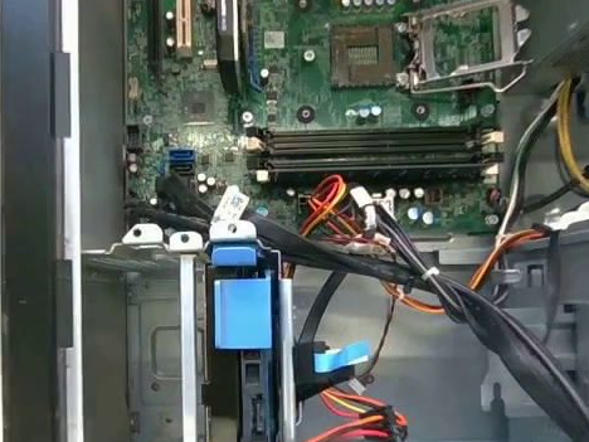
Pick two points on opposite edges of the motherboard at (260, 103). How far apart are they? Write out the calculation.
Actual size ~ 24.4 cm
Endpoints: (127, 103), (496, 103)
Apparent size = 496 - 127 = 369 px
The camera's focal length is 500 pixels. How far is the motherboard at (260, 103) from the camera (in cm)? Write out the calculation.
Depth = focal length * actual size / apparent size = 500 * 24.4 / 369 = 33.1 cm
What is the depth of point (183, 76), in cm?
33.5
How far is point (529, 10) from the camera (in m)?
0.298
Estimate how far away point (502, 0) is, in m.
0.305
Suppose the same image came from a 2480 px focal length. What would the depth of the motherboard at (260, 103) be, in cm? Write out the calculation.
Depth = focal length * actual size / apparent size = 2480 * 24.4 / 369 = 164.0 cm
